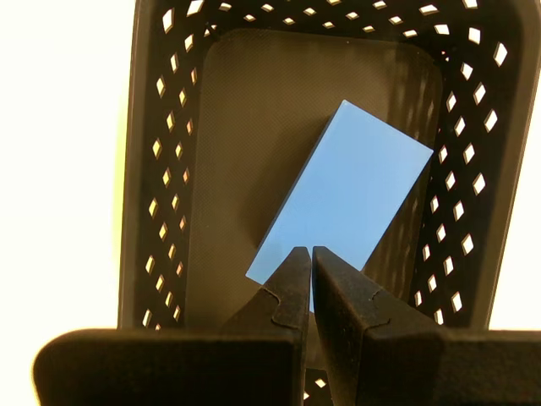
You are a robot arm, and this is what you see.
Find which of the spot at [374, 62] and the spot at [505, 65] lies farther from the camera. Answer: spot at [374, 62]
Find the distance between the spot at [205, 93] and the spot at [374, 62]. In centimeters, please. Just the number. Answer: 11.5
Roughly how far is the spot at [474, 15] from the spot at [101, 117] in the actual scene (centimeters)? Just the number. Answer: 23.8
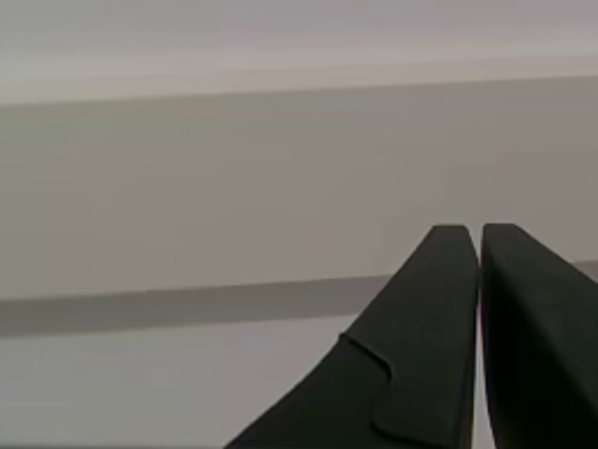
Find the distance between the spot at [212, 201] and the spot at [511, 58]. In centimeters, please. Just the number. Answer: 16.0
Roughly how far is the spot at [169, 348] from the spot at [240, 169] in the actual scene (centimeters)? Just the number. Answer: 10.5
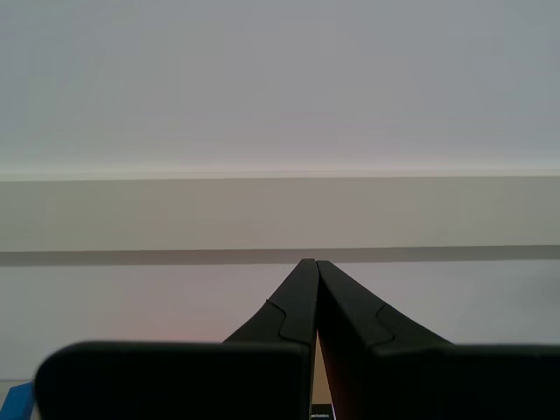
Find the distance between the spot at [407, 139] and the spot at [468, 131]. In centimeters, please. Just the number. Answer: 3.9
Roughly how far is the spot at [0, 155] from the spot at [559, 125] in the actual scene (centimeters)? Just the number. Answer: 35.1
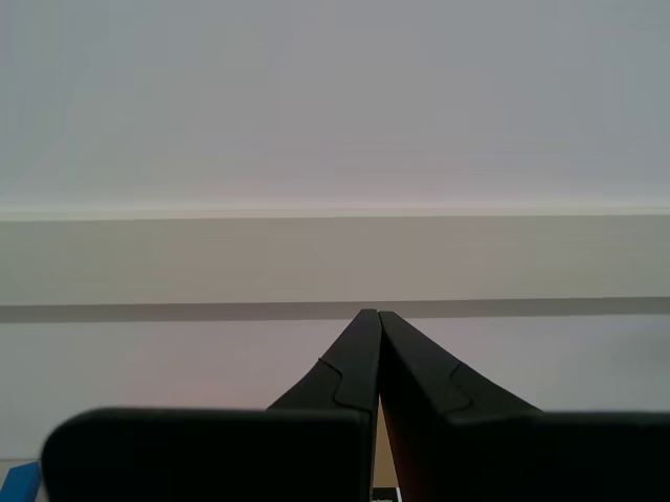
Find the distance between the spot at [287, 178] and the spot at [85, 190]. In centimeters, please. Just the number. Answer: 19.2
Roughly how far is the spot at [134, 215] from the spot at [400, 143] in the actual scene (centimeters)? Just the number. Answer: 26.5
